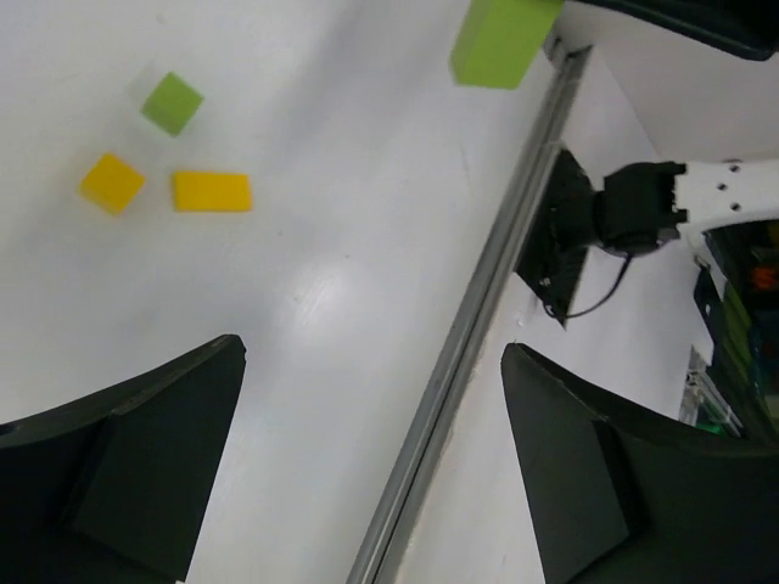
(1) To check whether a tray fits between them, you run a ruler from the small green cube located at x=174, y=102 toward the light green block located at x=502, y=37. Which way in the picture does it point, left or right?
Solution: right
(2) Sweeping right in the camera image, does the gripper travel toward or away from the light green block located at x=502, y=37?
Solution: toward
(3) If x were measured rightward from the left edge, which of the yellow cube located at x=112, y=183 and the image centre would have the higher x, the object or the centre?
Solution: the centre
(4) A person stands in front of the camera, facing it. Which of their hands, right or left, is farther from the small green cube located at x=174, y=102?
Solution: left
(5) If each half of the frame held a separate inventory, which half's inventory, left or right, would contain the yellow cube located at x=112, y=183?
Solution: left
